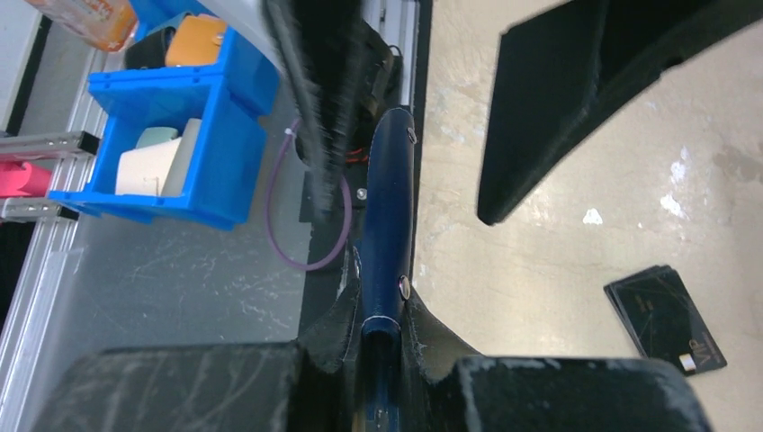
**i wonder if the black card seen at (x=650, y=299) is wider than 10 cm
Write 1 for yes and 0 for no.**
0

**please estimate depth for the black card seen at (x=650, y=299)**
I'd estimate 34.4 cm.

